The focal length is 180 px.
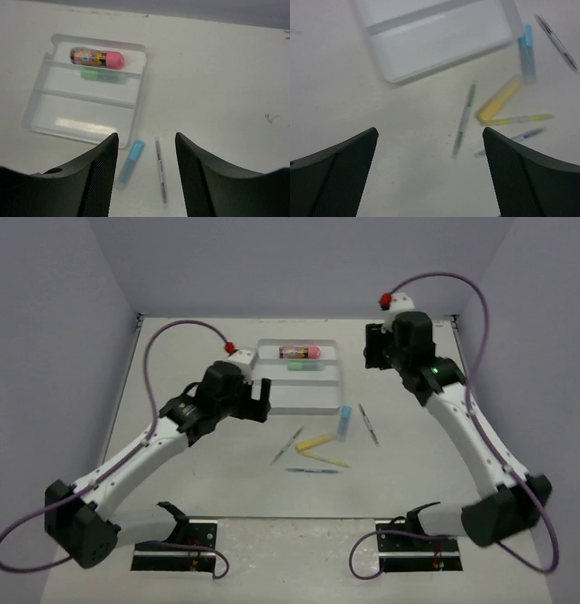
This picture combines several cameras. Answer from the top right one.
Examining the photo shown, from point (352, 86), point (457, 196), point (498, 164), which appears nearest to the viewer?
point (498, 164)

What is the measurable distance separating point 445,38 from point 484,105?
147mm

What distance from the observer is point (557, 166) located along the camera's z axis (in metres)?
0.068

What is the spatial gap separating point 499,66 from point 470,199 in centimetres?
26.5

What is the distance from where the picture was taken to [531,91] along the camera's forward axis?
1.163ft

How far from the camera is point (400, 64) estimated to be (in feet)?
1.049

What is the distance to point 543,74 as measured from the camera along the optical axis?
0.358 meters

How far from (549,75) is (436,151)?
0.278 metres

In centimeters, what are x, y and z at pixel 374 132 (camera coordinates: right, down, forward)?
(-5.1, 1.9, 14.3)

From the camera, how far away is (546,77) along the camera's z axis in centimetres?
35.9

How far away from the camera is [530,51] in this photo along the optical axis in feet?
1.159

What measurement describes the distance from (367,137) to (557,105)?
0.380 m

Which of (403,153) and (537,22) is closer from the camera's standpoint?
(403,153)

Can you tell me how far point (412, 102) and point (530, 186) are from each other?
266 mm

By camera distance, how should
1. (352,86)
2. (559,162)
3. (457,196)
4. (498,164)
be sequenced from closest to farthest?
(559,162)
(498,164)
(352,86)
(457,196)

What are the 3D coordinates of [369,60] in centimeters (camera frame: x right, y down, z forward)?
(-12.2, -8.8, 31.4)

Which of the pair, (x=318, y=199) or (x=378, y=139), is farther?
(x=378, y=139)

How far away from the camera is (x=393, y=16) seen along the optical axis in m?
0.318

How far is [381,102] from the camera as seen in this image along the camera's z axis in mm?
318

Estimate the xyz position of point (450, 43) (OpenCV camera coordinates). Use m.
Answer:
(0.024, -0.125, 0.331)

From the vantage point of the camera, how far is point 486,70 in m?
0.342

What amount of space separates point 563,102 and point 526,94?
0.086 meters
